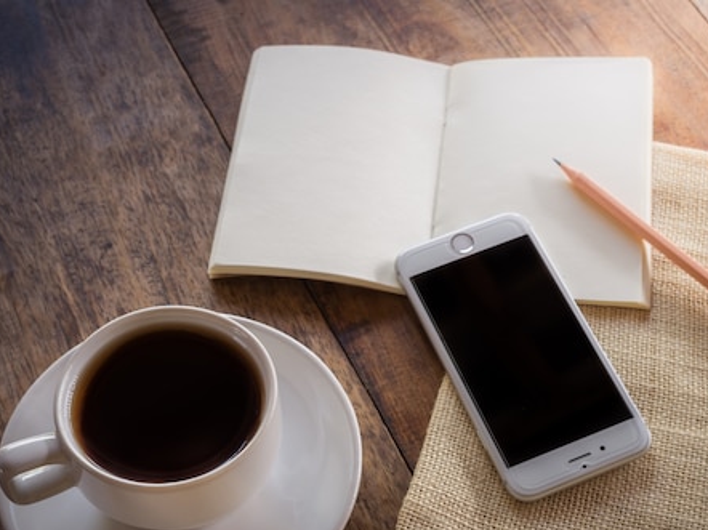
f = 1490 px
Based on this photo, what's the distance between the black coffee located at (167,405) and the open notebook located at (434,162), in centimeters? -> 20.0 centimeters
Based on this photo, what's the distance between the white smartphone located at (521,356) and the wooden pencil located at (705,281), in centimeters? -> 9.1 centimeters
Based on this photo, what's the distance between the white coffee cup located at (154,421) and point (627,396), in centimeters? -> 20.0 centimeters
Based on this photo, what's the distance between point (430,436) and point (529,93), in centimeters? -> 18.7 centimeters
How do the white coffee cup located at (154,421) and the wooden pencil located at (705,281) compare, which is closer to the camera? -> The white coffee cup
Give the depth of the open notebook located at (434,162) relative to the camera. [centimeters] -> 70.0 centimeters
